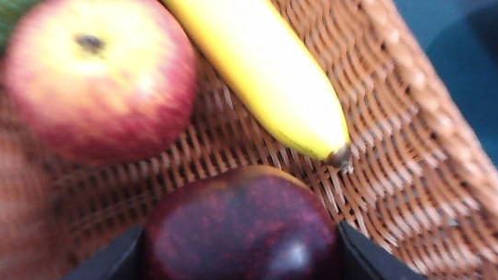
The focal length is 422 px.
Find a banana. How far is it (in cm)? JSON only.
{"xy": [235, 41], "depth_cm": 18.2}
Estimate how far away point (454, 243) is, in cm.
16.3
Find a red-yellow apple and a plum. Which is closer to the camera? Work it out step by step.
Red-yellow apple: pixel (99, 69), depth ≈ 14.4 cm
Plum: pixel (243, 259), depth ≈ 9.9 cm
Comparison: 9.9 < 14.4
Answer: plum
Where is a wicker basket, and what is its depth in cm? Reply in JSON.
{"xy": [402, 144], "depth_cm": 17.3}
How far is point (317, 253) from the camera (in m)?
0.10
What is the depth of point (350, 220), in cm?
19.9
